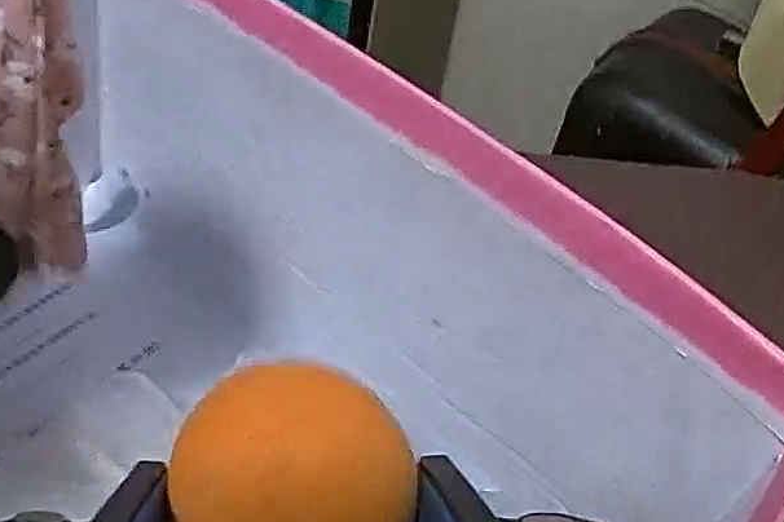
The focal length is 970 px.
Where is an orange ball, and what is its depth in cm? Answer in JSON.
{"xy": [293, 482], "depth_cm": 12.2}
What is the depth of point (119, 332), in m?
0.269
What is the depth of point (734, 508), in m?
0.160
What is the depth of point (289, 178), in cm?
22.2
